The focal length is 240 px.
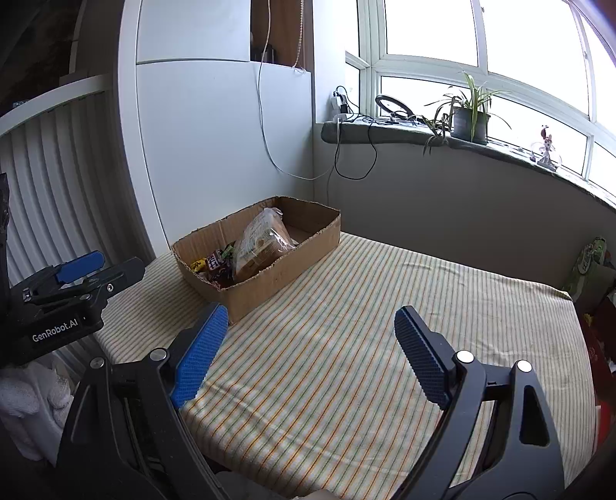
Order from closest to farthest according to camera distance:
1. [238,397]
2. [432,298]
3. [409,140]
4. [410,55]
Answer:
[238,397] → [432,298] → [409,140] → [410,55]

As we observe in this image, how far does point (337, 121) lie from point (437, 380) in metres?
0.844

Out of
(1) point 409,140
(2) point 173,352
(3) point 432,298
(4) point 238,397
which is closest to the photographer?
(2) point 173,352

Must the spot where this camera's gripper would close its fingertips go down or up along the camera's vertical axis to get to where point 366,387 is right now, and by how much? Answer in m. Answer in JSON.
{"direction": "down", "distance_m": 0.113}

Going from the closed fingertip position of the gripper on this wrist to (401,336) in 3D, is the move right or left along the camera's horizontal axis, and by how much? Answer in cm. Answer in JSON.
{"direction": "right", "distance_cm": 4.2}

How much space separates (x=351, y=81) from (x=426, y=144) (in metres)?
0.839

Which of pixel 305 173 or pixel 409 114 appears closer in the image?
pixel 305 173

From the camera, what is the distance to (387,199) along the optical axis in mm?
777

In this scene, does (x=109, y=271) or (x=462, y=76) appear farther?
(x=462, y=76)

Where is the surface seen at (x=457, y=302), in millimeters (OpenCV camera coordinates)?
(223, 89, 301)

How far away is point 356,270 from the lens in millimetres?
377

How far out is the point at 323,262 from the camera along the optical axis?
0.398 meters

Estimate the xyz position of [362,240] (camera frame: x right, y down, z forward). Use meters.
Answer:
(0.104, -0.005, 0.452)

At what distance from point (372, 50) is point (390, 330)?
155.0cm

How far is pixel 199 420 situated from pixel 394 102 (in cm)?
143.1

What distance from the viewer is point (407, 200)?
740 mm

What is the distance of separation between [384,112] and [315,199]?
0.872 metres

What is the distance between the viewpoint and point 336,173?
2.736ft

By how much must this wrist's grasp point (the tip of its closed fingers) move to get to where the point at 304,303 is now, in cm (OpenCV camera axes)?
(-0.7, 4.7, 19.1)

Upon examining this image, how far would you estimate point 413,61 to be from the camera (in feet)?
3.284

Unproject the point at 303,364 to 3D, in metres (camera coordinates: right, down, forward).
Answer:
(-0.006, 0.133, 0.235)

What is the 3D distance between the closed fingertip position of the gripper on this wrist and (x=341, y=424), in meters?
0.144

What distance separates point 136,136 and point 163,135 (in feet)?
0.197

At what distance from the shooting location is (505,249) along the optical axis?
60.8 centimetres

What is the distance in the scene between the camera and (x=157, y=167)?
370 mm

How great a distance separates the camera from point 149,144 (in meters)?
0.336
